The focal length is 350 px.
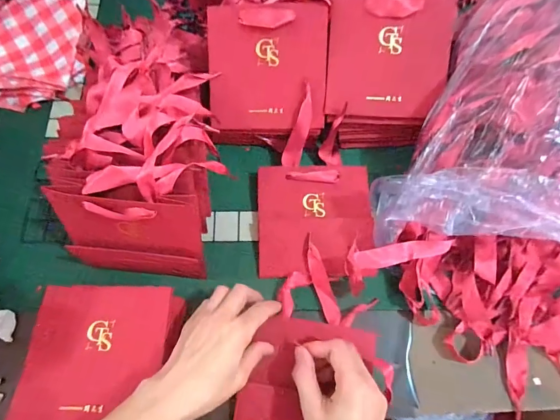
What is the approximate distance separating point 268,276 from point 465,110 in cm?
27.7

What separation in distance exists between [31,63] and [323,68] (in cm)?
40.7

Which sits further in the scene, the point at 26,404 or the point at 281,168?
the point at 281,168

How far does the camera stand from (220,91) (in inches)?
16.69

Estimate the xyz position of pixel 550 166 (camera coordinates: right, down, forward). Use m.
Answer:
(0.247, -0.039, 0.334)

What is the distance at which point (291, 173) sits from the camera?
1.444ft

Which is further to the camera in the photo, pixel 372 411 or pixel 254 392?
pixel 254 392

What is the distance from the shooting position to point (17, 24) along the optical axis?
48.4 cm

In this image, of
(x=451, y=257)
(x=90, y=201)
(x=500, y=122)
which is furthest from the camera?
(x=451, y=257)

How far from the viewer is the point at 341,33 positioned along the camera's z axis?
416mm

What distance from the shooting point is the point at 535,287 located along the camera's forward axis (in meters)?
0.371

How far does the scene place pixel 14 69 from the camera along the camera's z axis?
0.469 meters

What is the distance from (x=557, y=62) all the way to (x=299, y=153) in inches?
10.27

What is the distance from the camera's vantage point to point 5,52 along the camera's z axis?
0.476 metres

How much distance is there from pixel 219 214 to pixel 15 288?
10.17 inches

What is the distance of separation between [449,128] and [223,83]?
0.262 meters

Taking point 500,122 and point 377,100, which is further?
point 377,100

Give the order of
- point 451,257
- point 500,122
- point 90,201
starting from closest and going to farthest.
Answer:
point 90,201
point 500,122
point 451,257

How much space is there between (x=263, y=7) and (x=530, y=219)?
0.353 metres

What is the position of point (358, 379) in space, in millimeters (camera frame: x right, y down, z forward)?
(69, 152, 310)

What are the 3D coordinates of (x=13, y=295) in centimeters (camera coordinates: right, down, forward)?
(-31.6, 10.2, 39.0)

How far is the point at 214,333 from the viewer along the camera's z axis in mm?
308

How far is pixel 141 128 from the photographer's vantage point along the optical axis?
12.75 inches
